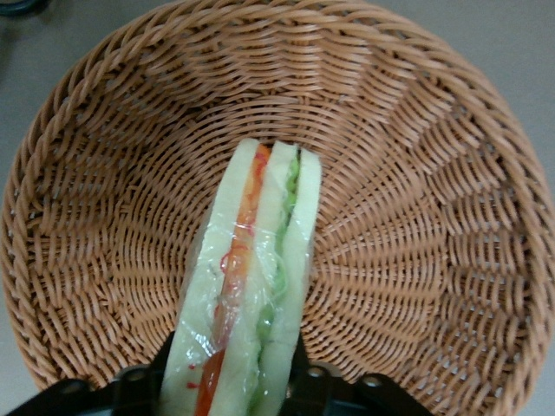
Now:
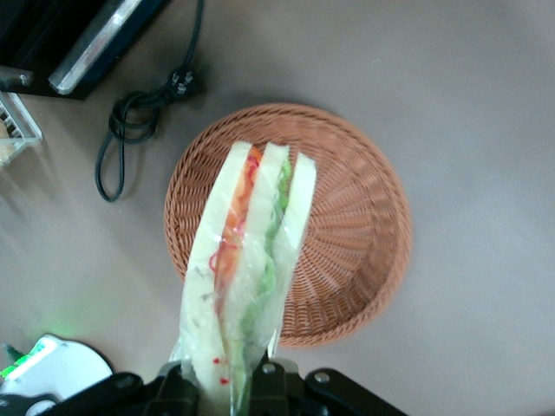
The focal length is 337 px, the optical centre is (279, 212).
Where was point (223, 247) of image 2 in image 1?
moved
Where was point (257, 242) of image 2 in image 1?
moved
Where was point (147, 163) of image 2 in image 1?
[16, 68]
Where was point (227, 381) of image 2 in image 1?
moved
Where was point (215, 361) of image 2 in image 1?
moved
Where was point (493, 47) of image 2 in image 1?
out of view
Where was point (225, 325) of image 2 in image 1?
moved
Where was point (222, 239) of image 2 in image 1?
moved
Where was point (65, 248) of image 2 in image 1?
out of view
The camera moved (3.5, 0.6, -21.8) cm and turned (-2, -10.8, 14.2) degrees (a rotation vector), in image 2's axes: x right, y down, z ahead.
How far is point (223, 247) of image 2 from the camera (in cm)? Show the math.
Match in image 1: it moved, so can't triangulate
Depth by eye ~ 12.8 cm
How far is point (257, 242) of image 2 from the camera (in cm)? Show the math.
Match in image 1: it moved, so can't triangulate
Depth by eye ~ 13.0 cm
